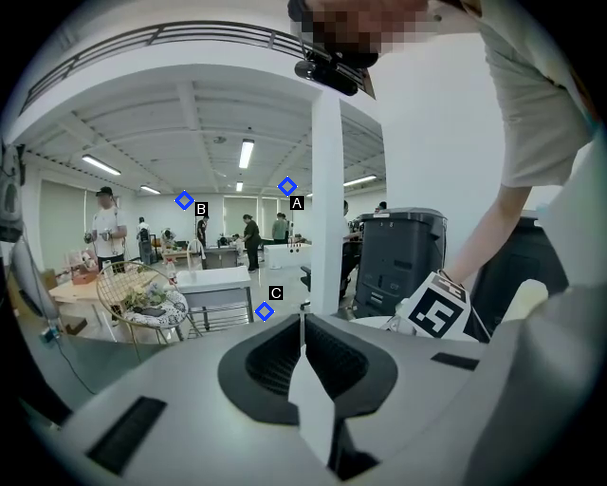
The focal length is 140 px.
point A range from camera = 478cm
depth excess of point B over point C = 226cm
